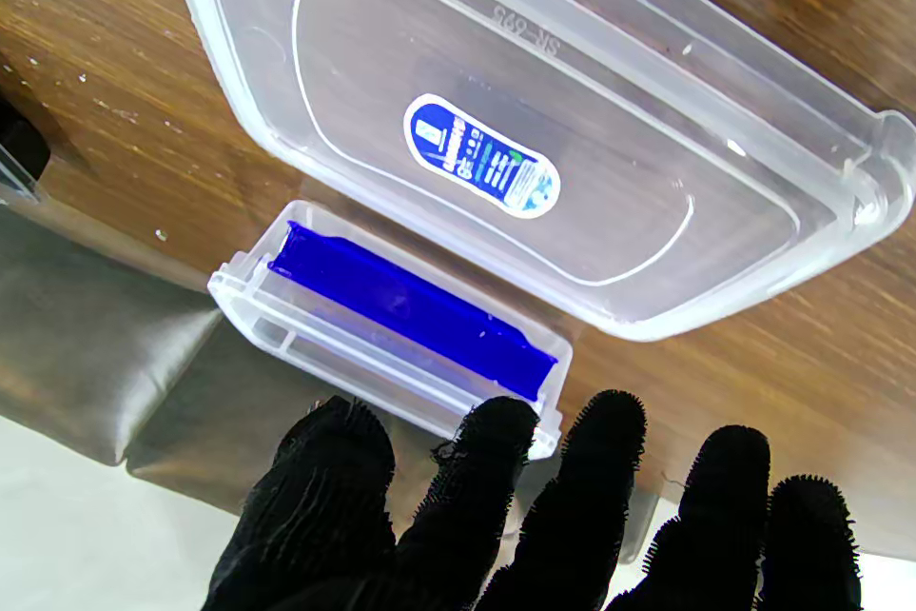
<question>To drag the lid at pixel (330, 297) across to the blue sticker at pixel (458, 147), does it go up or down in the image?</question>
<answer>up</answer>
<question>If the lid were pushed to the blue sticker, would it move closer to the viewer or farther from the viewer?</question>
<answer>closer</answer>
